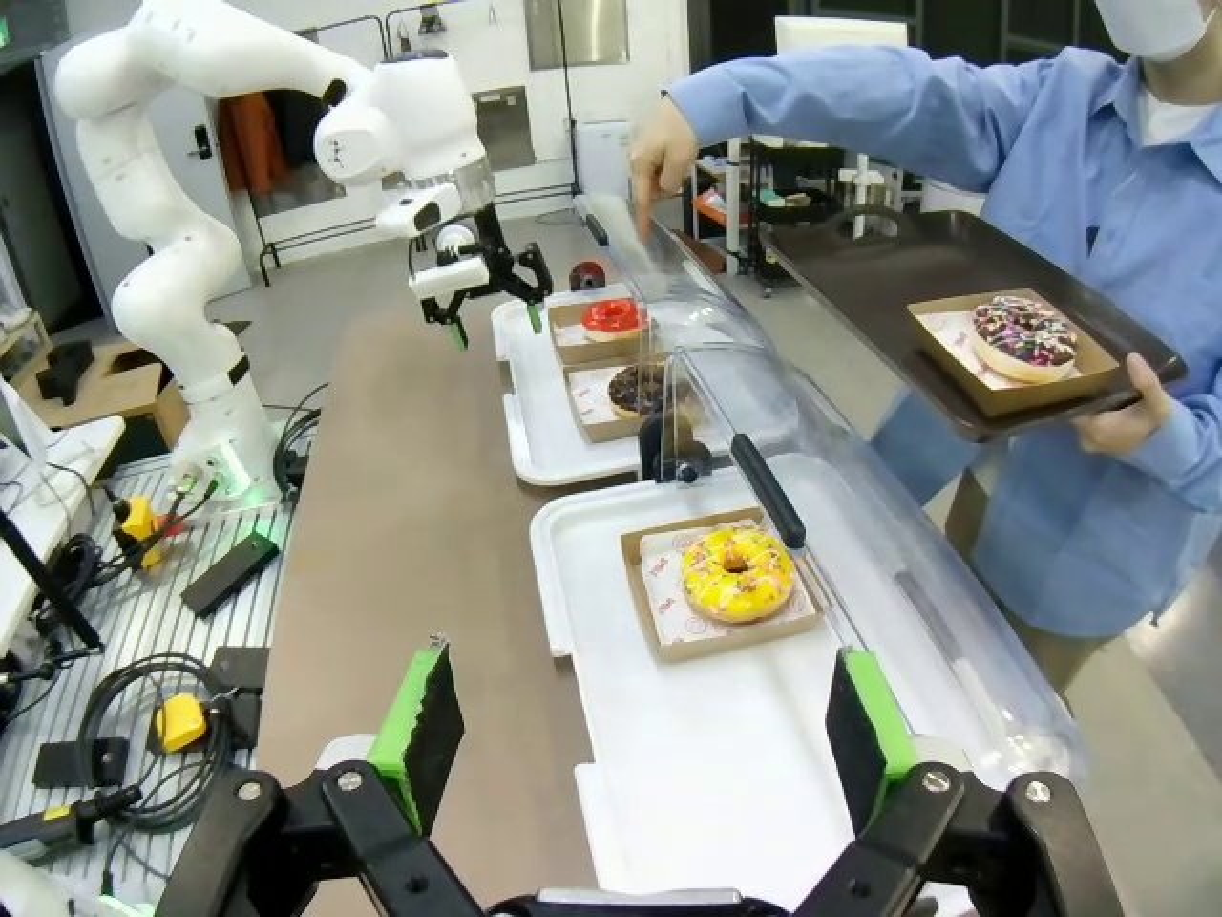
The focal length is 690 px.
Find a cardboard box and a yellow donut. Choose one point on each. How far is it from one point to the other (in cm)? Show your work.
Cardboard box: at (697, 635), depth ≈ 54.0 cm
Yellow donut: at (736, 572), depth ≈ 56.4 cm
Difference across the image ≈ 5.8 cm
Depth difference = 56.4 − 54.0 = 2.4 cm
Distance = √(difference across the image² + depth difference²) = √(5.8² + 2.4²) = 6.3 cm
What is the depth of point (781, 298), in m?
3.084
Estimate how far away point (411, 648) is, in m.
0.554
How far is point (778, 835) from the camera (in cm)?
40.4
